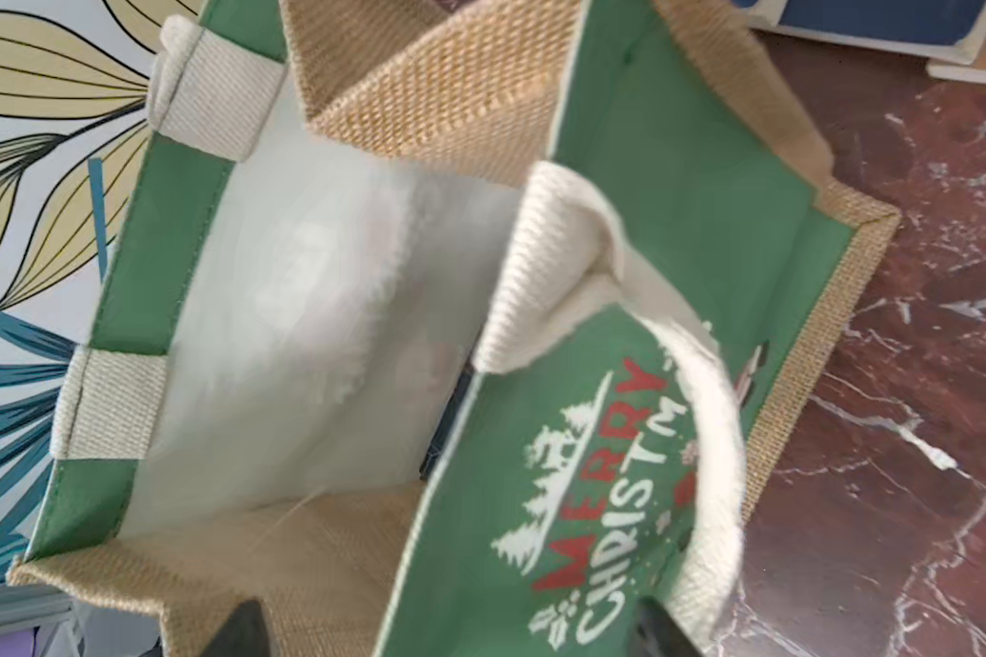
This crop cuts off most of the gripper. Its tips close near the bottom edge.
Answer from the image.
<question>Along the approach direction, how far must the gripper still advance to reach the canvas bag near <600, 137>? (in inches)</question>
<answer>About 2.8 inches</answer>
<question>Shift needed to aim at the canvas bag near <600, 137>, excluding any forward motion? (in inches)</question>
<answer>Right by 1.3 inches; up by 1.9 inches</answer>
